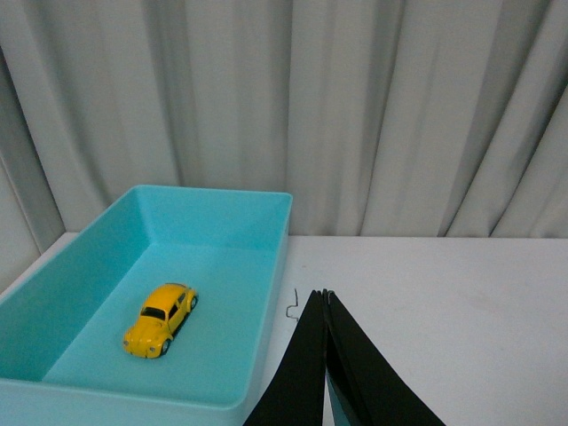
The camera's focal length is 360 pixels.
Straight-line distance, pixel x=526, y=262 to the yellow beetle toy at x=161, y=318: 542 millimetres.
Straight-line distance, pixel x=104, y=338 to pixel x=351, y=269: 340 millimetres.
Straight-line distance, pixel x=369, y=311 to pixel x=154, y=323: 264 millimetres.
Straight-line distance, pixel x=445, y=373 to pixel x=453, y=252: 238 millimetres.
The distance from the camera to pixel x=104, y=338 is 411 millimetres.
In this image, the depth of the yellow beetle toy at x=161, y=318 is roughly 391 millimetres.
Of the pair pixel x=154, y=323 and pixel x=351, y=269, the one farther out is pixel x=351, y=269.
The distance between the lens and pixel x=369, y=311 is 460 millimetres.
